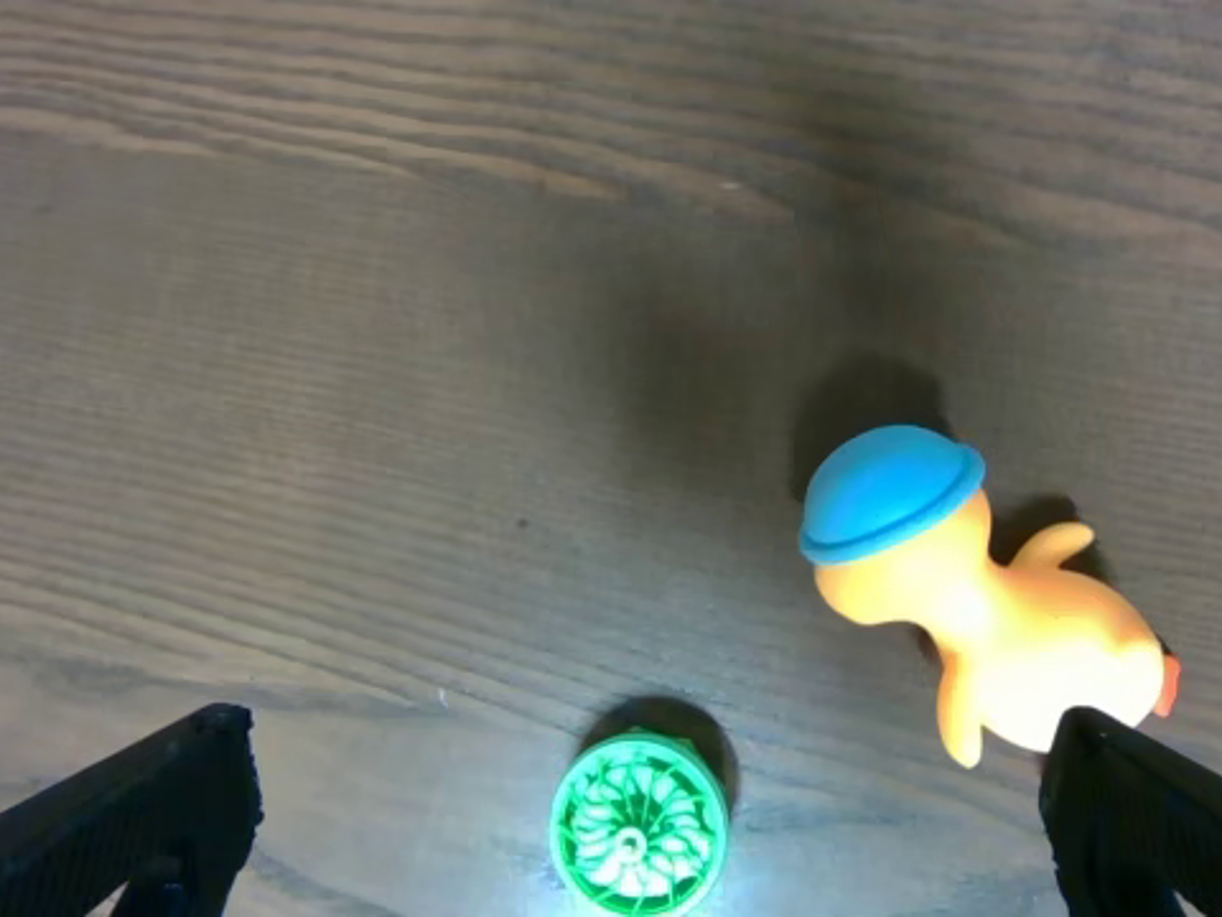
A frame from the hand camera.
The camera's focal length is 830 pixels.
Let me know the length of the blue cap at 894,482.
(A) 2.3 cm
(B) 10.2 cm
(C) 4.8 cm
C

Can you tell how far the blue cap at 894,482 is from the camera?
(A) 91.2 cm
(B) 21.3 cm
(C) 188.7 cm
(D) 44.0 cm
B

